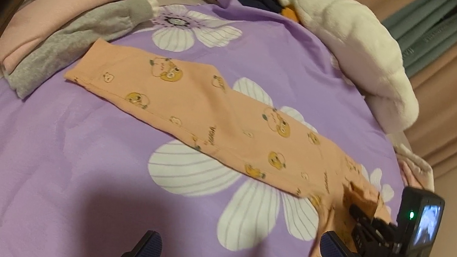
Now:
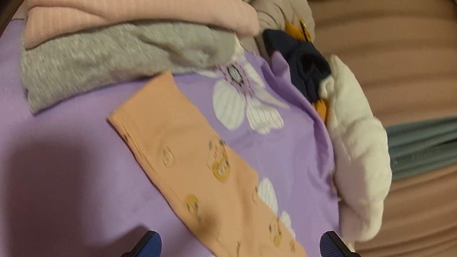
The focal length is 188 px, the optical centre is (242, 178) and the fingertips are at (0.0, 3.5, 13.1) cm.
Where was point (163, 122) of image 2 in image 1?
[104, 63]
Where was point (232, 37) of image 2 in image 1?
out of view
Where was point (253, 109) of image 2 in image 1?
[205, 34]
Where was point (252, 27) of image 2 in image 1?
out of view
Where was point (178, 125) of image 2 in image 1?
[116, 61]
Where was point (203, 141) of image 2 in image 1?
[143, 61]
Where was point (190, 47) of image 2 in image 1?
[102, 18]
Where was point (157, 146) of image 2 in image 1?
[99, 75]
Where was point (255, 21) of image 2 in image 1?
out of view
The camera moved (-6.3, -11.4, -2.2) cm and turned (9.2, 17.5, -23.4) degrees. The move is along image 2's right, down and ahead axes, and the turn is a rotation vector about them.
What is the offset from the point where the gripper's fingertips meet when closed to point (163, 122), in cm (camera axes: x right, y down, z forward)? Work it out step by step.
Same point in image 1: (104, 63)
Lens distortion: too large to triangulate
Estimated depth ≈ 12.9 cm
Right of the camera ≈ -6.0 cm
Down from the camera ≈ -4.3 cm
From the fingertips = (right, down, depth) − fingertips = (-6.0, -4.3, 12.9) − (0.0, 3.5, 13.1) = (-6.0, -7.8, -0.2) cm
Would closing now pinch that exact spot? no
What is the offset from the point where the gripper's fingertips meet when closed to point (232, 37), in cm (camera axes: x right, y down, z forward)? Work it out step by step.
Same point in image 1: out of view, so can't triangulate
Estimated depth ≈ 15.0 cm
Right of the camera ≈ -1.0 cm
Down from the camera ≈ -14.3 cm
From the fingertips = (right, down, depth) − fingertips = (-1.0, -14.3, 15.0) − (0.0, 3.5, 13.1) = (-1.0, -17.8, 1.9) cm
Would closing now pinch that exact spot? no
